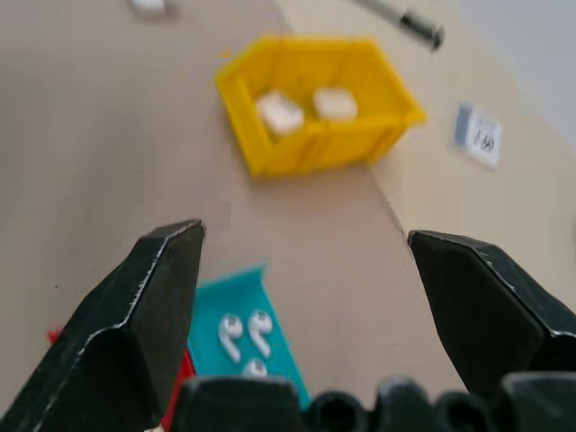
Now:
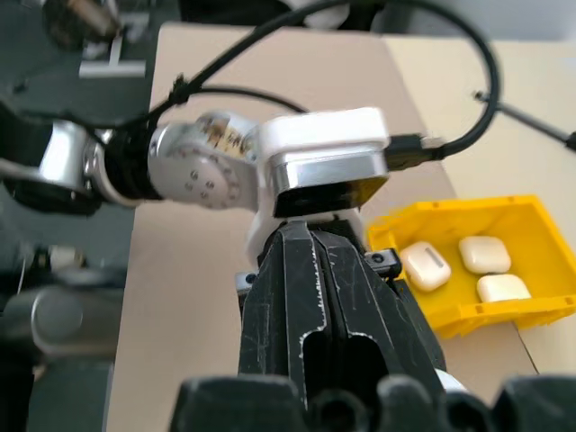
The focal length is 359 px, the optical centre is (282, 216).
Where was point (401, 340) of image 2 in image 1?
on the gripper
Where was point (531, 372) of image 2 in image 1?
[380, 198]
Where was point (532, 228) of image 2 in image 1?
[372, 71]
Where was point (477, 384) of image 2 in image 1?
[335, 213]
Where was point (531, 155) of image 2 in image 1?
[373, 30]
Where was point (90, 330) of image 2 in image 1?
out of view
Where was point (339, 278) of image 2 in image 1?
on the gripper
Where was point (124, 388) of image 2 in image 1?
out of view
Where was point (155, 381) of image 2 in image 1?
out of view
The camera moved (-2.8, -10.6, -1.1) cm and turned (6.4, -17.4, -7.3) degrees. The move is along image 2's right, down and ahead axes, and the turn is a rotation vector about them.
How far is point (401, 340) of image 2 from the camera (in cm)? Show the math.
Same point in image 1: it moves with the camera, so can't triangulate
Estimated depth: about 6.0 cm
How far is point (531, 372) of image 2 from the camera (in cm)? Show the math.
Same point in image 1: (380, 198)
Lens distortion: small
With the camera's turn undone = (380, 198) rotated by (-6.4, 17.4, 7.3) degrees = (512, 261)
Disparity in y = 261 - 372 = -111 px
Pixels from centre = 261 - 216 = 45 px
Depth = (focal length * move down - pixels from centre * move ahead) / disparity = (359 * (-10.6) - 45 * (-1.1)) / (-111) = (-3805.4 - (-49.5)) / (-111) = -3755.9 / (-111) = 33.8 cm
